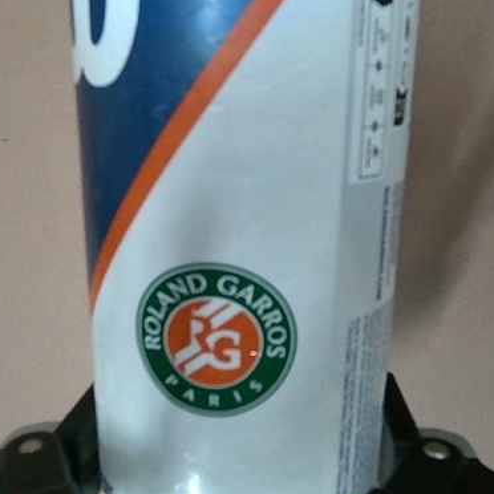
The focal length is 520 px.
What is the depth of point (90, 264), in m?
0.100
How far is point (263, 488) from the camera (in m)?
0.100
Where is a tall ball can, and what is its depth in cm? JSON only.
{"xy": [245, 23], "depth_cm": 7.6}
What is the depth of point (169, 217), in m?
0.086
